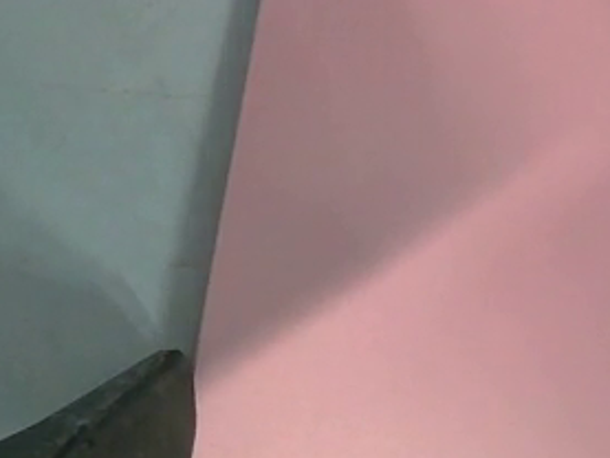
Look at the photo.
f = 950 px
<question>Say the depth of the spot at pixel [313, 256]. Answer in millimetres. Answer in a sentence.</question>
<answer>The depth is 161 millimetres.</answer>
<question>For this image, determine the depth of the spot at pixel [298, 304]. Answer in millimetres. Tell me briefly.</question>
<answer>Depth: 161 millimetres.</answer>
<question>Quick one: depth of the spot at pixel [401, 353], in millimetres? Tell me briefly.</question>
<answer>Somewhere near 173 millimetres.</answer>
